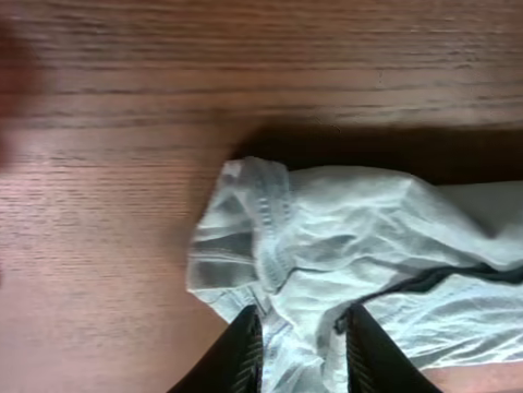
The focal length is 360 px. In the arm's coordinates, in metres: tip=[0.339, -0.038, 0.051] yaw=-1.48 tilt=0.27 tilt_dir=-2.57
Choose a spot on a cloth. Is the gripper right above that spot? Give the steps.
Cloth: at (496, 271)
Where the gripper would land: (291, 223)
Gap right in the image ~ 0.089 m
Gap up in the image ~ -0.035 m
Image right, in the arm's axes = (cos(yaw), sin(yaw)) = (cos(-1.48), sin(-1.48)) = (0.091, -0.996)
Image up, in the arm's axes = (-sin(yaw), cos(yaw)) = (0.996, 0.091)
Move = gap right * image right + gap up * image up = 0.089 * (0.091, -0.996) + (-0.035) * (0.996, 0.091) = (-0.027, -0.092) m
Target = tip + move = (0.339, -0.038) + (-0.027, -0.092) = (0.312, -0.130) m
Distance to move = sqrt((-0.027)**2 + (-0.092)**2) = 0.096 m
Lined up (within 0.02 m)? 0.096 >= 0.02, so no
